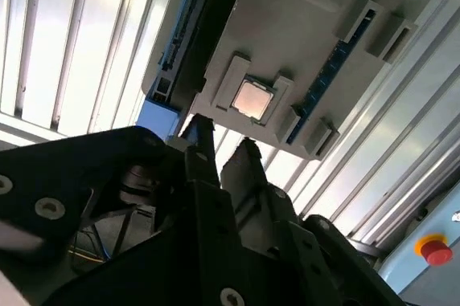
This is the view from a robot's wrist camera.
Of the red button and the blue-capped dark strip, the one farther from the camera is the red button.
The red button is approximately 3.1 cm in width.
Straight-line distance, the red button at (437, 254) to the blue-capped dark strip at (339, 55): 26.5 cm.
